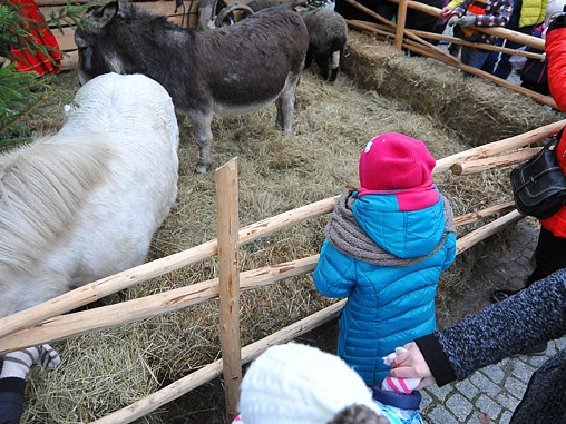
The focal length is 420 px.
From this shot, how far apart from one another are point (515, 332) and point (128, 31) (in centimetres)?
380

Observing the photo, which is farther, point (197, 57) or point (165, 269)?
point (197, 57)

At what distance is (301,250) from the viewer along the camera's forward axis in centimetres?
308

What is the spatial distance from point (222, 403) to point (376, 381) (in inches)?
40.3

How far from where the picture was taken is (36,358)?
6.57 ft

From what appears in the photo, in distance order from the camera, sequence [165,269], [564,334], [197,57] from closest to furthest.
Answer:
[564,334] → [165,269] → [197,57]

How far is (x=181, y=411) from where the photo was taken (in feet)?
8.56

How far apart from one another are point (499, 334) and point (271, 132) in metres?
3.79

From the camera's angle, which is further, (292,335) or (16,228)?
(292,335)

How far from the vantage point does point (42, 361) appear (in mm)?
2181

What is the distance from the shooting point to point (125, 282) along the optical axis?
177 centimetres

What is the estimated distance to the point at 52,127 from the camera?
410cm

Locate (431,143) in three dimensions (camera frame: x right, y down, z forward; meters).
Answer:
(1.65, -0.78, 4.63)

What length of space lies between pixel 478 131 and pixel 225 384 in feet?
12.8

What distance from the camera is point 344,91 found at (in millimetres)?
5977

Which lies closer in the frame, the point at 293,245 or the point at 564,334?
the point at 564,334

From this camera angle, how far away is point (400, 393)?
1441 mm

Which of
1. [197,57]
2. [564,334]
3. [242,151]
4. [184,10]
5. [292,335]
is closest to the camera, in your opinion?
[564,334]

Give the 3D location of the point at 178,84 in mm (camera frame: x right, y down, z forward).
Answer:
(-975, -1206, 3820)

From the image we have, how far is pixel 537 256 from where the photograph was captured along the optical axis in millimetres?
2799

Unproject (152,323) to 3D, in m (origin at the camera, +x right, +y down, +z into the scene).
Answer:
(-0.78, 0.66, 2.53)

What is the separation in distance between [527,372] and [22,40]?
4.20m

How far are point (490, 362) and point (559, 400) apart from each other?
8.6 inches
